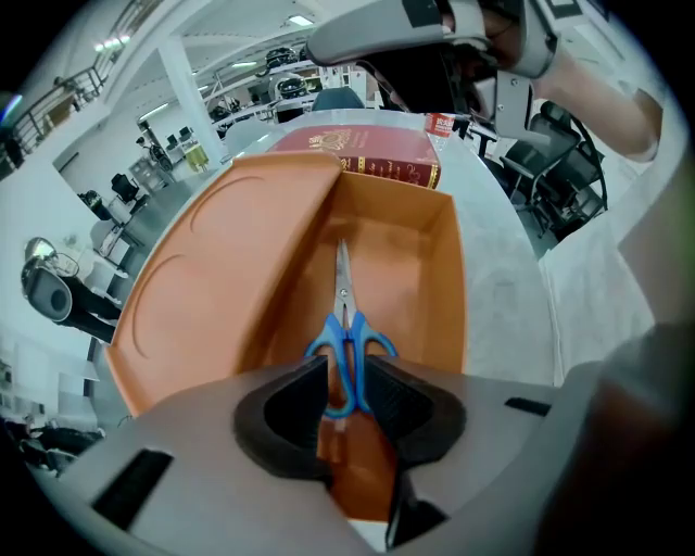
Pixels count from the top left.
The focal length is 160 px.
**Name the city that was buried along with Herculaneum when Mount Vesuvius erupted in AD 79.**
The city was Pompeii.

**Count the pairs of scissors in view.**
One pair

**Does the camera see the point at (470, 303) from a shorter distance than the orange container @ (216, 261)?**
no

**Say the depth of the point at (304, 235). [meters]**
0.118

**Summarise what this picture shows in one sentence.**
A gripper with black fingers is positioned over blue-handled scissors in an open orange box on a table, with a thick red book behind it and a large, bright workspace in the background.

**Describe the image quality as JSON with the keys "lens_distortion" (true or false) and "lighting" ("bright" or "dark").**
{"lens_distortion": true, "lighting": "bright"}

